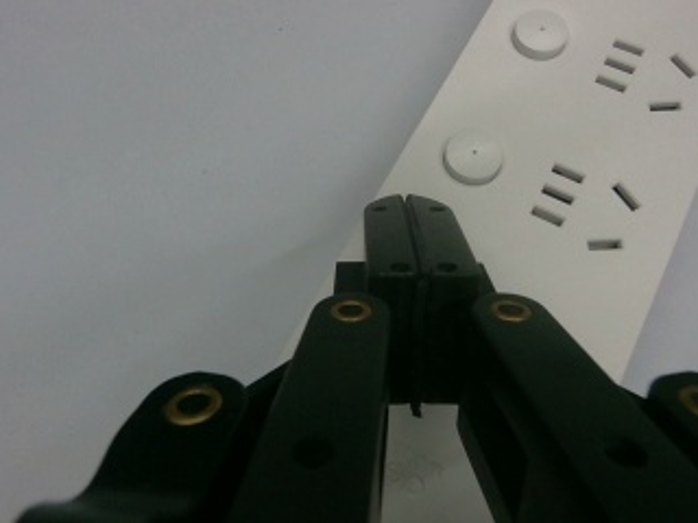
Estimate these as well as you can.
Please report the distance between the lens and the strip @ column 550, row 164.
Options: 39.8cm | 21.6cm | 6.4cm | 11.7cm
11.7cm
How far away from the viewer does the round white button @ column 474, row 160 sit?
Options: 11.8cm | 6.2cm
11.8cm
What depth does the camera see the spot at pixel column 9, row 277 at?
Options: 25.8cm | 5.8cm | 15.7cm | 9.5cm
15.7cm
how far is it the spot at pixel column 437, row 395 to the round white button @ column 474, row 160
Options: 6.2cm | 10.2cm
6.2cm
Please report the distance between the lens and the spot at pixel column 437, row 395.
Options: 8.6cm | 4.0cm | 18.4cm | 39.2cm
8.6cm
Based on this photo, what's the distance between the strip @ column 550, row 164 and the spot at pixel column 511, row 338?
Options: 2.5cm | 4.0cm | 6.6cm | 10.7cm
6.6cm
